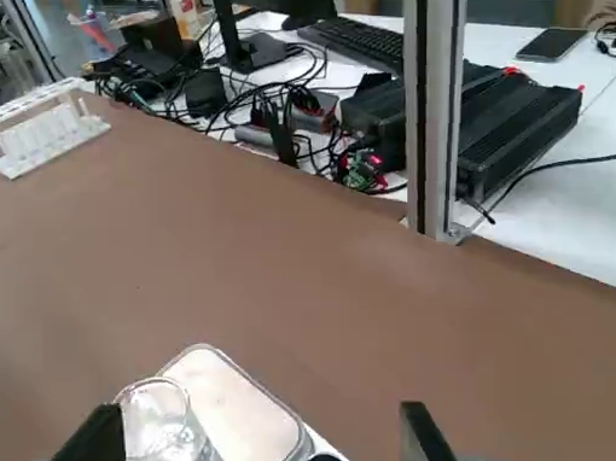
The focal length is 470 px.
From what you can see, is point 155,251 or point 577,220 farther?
point 155,251

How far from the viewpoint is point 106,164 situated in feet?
2.690

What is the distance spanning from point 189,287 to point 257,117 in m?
0.378

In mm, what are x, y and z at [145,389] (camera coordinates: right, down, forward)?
(-114, 112, 322)

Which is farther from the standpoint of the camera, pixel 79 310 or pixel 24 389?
pixel 79 310

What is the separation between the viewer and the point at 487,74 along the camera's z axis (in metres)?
0.753

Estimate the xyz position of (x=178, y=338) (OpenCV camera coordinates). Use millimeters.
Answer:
(-136, 113, 482)

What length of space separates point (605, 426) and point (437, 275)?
0.196 metres

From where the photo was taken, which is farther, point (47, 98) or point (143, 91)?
point (143, 91)

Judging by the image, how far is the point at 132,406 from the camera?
1.060 feet

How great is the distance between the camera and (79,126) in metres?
0.920

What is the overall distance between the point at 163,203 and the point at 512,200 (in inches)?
18.95

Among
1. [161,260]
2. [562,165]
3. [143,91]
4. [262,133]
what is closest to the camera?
[161,260]

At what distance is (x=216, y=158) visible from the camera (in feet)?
2.539

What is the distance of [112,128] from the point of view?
0.942 m

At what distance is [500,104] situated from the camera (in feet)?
2.190

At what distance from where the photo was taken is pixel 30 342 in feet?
1.668

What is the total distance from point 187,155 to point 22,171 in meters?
0.322

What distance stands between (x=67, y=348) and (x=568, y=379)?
48.8cm

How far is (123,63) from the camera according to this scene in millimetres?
1099

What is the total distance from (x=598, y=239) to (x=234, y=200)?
451 millimetres

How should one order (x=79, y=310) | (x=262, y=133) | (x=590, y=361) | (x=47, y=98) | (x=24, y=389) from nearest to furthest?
(x=590, y=361)
(x=24, y=389)
(x=79, y=310)
(x=262, y=133)
(x=47, y=98)

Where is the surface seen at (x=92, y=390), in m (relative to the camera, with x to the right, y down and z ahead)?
(-0.212, 0.157, 0.445)
